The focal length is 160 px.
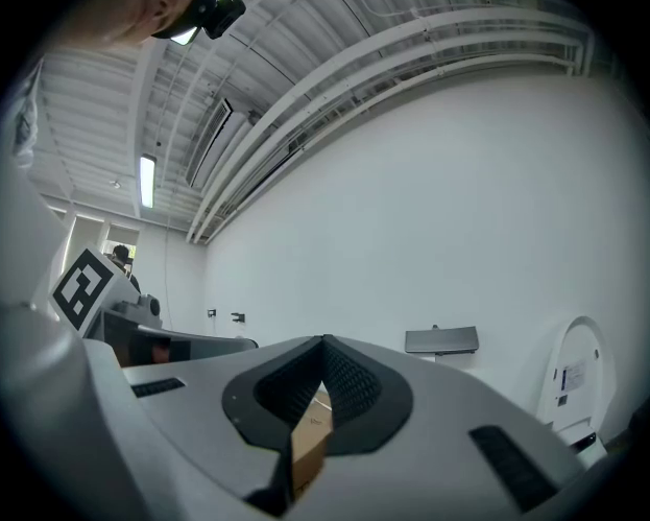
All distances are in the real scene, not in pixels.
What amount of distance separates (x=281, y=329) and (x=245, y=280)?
809 mm

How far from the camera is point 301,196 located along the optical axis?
1283 millimetres

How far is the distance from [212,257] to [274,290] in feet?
7.921

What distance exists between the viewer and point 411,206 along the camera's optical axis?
28.03 inches

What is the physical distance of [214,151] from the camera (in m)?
1.257

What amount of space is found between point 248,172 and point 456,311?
2126mm

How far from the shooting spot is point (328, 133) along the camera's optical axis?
1083 mm

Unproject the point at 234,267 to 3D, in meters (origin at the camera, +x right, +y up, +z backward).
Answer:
(-1.208, -0.095, -1.934)

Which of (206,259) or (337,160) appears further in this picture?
(206,259)

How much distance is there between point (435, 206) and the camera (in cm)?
63.7

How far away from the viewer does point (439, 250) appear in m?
0.603

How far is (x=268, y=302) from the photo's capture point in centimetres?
131.7

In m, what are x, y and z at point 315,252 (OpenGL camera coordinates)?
(-0.064, 0.056, -1.061)

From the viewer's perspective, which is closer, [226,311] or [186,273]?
[226,311]

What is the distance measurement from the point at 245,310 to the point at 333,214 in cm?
136.9

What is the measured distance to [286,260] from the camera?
1.248 m

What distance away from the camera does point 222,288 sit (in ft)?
7.000

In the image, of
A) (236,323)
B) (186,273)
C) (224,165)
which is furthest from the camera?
(186,273)

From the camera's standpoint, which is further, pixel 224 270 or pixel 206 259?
pixel 206 259

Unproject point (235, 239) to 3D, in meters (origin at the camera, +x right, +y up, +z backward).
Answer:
(-1.284, 0.302, -2.078)

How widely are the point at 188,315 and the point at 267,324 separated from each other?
295.3cm

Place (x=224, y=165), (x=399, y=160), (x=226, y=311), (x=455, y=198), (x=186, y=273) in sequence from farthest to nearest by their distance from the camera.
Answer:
(x=186, y=273)
(x=226, y=311)
(x=224, y=165)
(x=399, y=160)
(x=455, y=198)

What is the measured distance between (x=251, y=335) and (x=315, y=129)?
84.59 inches
